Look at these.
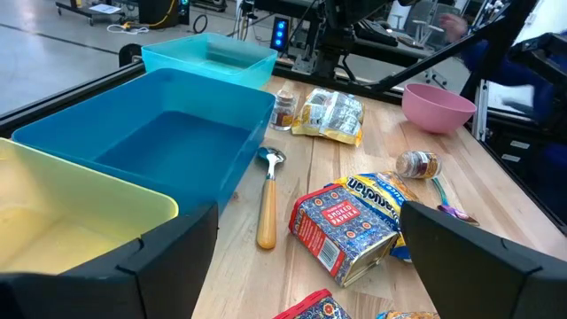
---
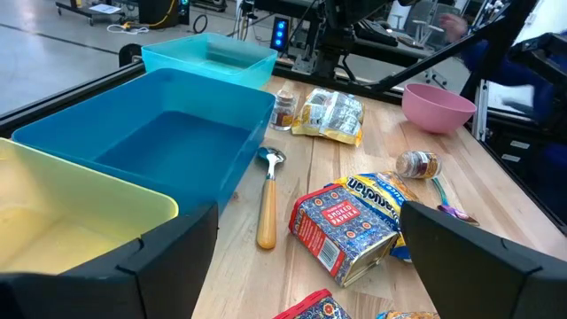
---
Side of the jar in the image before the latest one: right.
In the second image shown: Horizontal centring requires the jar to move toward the left.
